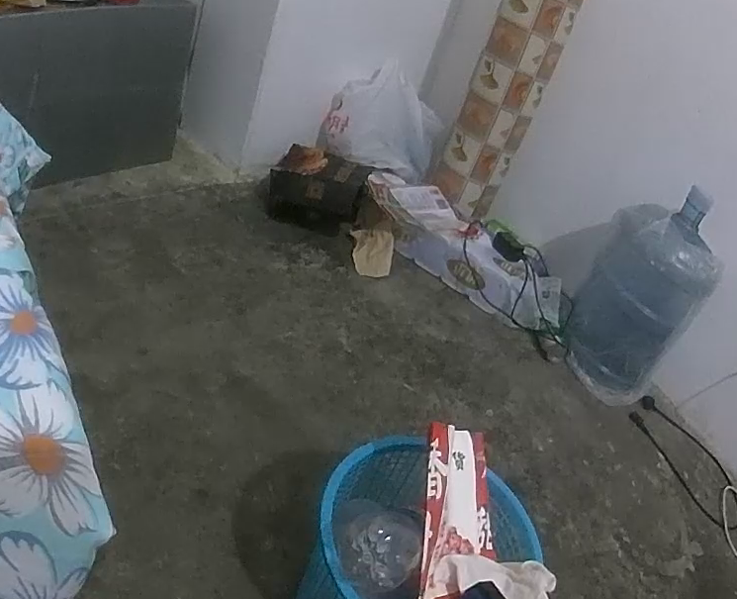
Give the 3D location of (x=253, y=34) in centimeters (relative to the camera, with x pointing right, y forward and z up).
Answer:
(-21.8, 127.0, 60.4)

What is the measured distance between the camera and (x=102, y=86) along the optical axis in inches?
44.15

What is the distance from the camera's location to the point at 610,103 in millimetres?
1331

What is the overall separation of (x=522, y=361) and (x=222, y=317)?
629 millimetres

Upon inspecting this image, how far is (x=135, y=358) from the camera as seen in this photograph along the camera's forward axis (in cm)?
87.4

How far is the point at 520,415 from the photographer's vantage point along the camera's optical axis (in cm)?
111.8

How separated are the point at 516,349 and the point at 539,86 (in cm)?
60.5

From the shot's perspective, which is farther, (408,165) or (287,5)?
(408,165)

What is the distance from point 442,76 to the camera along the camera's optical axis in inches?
64.67

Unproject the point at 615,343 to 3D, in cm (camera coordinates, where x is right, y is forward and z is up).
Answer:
(54.6, 126.0, -6.8)

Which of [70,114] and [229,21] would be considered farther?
[229,21]

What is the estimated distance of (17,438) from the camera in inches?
7.46

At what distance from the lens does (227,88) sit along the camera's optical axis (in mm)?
1372

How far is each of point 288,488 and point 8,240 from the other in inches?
23.72

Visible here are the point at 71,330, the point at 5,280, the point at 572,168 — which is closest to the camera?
the point at 5,280

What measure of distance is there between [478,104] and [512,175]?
0.249 m

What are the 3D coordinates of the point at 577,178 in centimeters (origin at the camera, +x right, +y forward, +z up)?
(52.7, 144.2, 31.2)

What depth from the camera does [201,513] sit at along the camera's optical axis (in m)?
0.716

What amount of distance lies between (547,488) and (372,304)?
0.480 m

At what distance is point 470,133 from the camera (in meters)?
1.412

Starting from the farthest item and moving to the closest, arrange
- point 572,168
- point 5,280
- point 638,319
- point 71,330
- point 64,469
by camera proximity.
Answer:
point 572,168 > point 638,319 > point 71,330 > point 5,280 > point 64,469

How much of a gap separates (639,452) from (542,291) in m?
0.407

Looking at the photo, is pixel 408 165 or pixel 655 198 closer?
pixel 655 198
